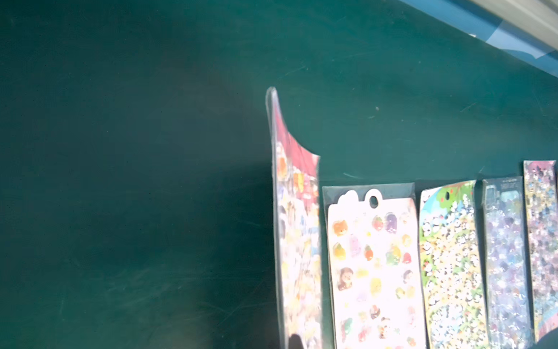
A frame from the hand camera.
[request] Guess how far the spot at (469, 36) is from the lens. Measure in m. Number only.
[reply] 0.263
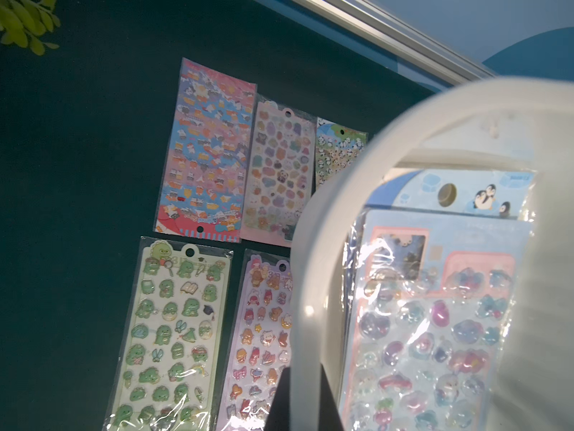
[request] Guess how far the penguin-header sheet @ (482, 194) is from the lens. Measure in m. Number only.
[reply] 0.095
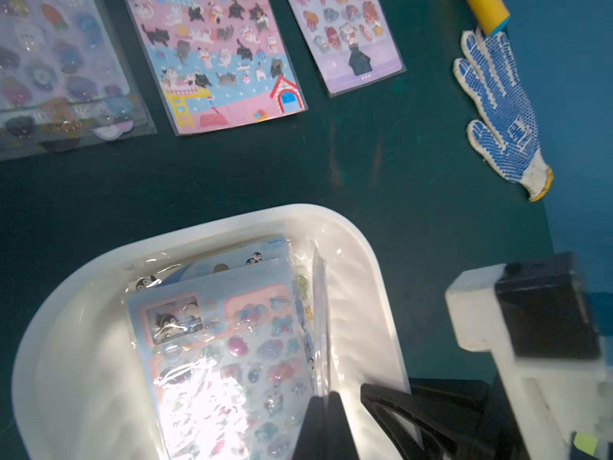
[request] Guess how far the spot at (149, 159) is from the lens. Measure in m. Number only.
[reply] 0.174
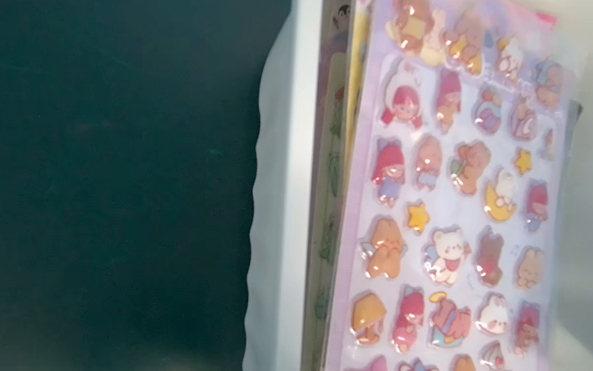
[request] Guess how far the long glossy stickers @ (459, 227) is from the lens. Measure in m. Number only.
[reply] 0.119
